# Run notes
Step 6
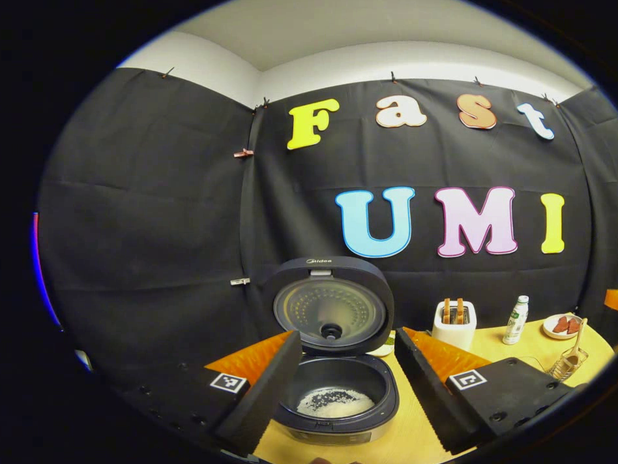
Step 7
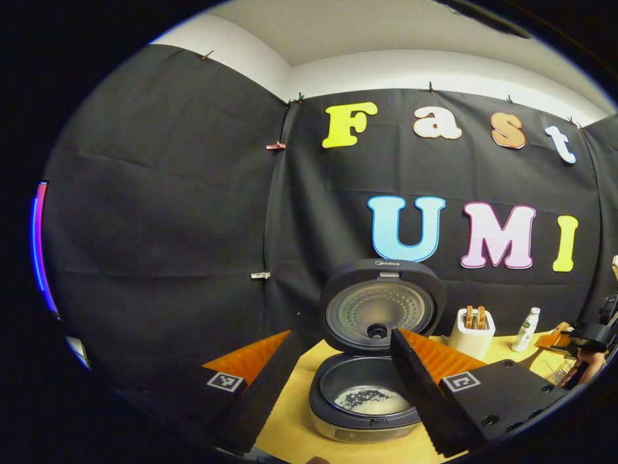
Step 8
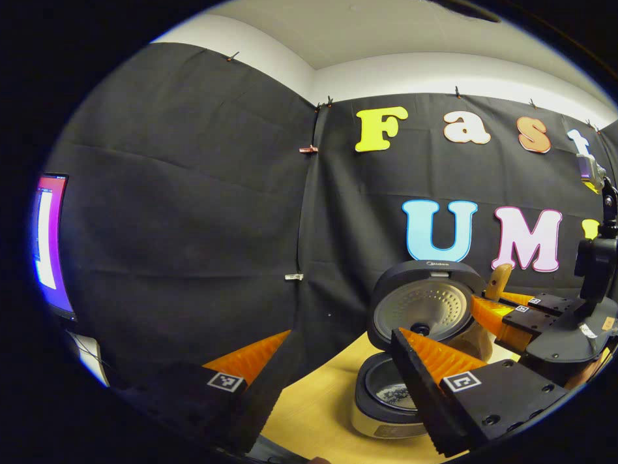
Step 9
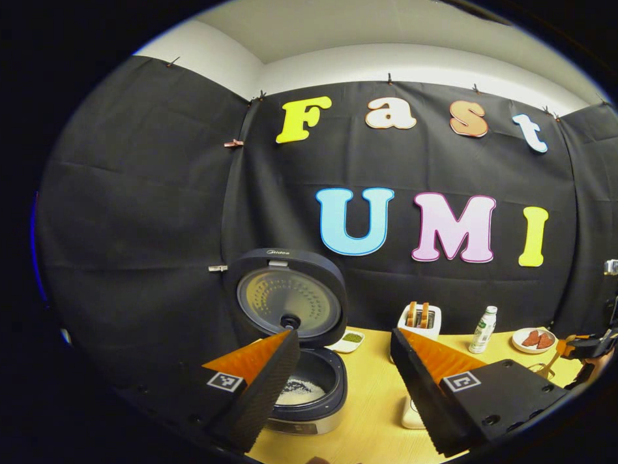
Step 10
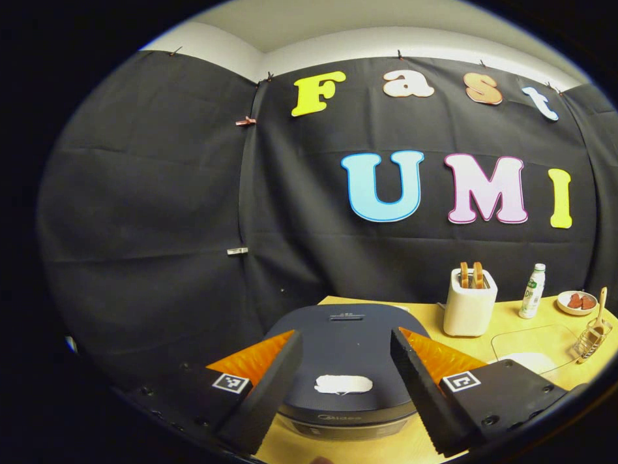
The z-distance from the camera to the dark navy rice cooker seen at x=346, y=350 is 0.218 m.
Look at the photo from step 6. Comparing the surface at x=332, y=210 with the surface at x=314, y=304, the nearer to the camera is the surface at x=314, y=304.
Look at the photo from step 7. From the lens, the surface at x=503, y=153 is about 0.566 m away.
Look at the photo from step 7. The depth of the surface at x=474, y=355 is 0.369 m.
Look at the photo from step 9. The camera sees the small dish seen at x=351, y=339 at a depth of 0.677 m.
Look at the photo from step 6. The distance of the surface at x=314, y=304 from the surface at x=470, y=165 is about 0.832 m.
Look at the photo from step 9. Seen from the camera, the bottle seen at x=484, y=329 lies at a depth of 0.402 m.
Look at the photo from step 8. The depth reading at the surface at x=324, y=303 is 1.033 m.
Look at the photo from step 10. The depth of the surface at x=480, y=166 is 0.564 m.
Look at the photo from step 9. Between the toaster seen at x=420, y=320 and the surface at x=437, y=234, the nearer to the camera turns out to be the toaster seen at x=420, y=320.
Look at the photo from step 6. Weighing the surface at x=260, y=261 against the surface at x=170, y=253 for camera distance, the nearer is the surface at x=170, y=253.
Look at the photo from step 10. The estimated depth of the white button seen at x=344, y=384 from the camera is 0.159 m.
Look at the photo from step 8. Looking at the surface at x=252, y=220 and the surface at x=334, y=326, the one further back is the surface at x=334, y=326.
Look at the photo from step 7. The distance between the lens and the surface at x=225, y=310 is 0.807 m.
